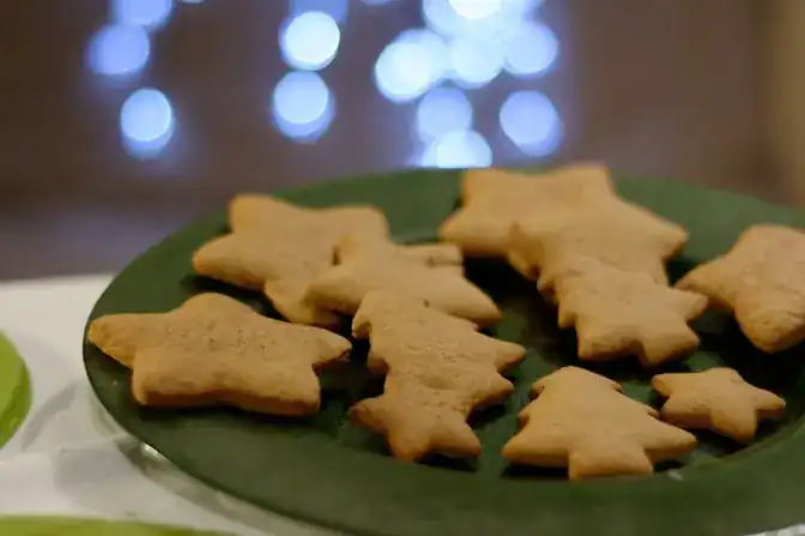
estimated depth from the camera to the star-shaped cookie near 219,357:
48.8 centimetres.
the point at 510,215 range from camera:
56.4 centimetres.
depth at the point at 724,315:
53.8 centimetres.
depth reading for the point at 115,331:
49.5 centimetres.
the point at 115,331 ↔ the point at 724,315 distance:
20.1 centimetres.
